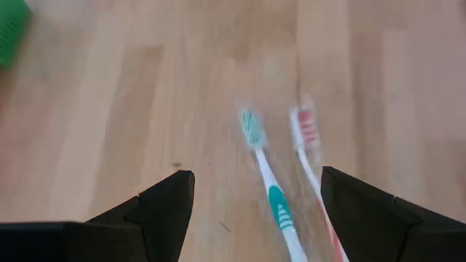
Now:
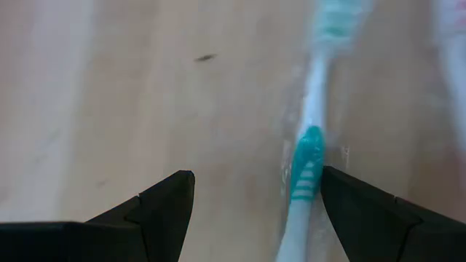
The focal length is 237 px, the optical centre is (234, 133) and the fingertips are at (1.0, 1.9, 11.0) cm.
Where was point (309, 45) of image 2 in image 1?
[245, 150]
